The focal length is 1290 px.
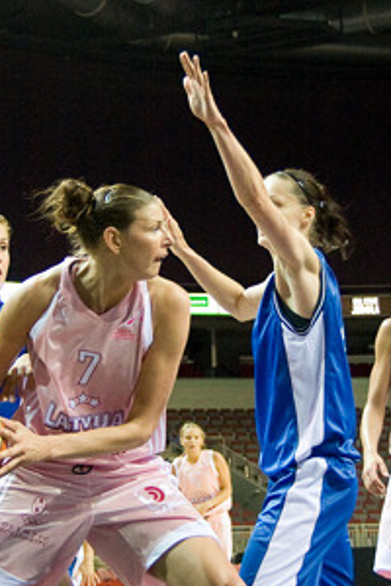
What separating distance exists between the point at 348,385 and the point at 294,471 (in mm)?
375

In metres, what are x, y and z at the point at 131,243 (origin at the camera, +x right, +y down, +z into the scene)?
(-0.20, -0.16, 4.03)

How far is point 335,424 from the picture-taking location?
14.4ft

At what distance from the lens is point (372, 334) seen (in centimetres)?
3241

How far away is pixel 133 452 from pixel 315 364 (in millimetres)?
691

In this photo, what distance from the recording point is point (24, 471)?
416cm

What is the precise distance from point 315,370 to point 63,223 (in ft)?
3.26

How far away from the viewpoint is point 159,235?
406cm

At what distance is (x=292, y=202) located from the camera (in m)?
4.61

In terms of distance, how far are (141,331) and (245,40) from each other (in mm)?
24062

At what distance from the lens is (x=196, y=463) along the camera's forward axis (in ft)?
36.0

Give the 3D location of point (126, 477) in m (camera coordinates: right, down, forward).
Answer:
(-0.23, 0.60, 4.20)

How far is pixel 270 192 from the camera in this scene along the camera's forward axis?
4.66 metres

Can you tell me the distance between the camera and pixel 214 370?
3149cm

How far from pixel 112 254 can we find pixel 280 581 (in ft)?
3.86

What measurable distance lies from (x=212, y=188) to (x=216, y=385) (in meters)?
4.75

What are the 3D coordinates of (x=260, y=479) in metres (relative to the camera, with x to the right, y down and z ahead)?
(1.53, 4.38, 30.27)

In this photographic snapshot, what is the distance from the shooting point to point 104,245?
13.3ft
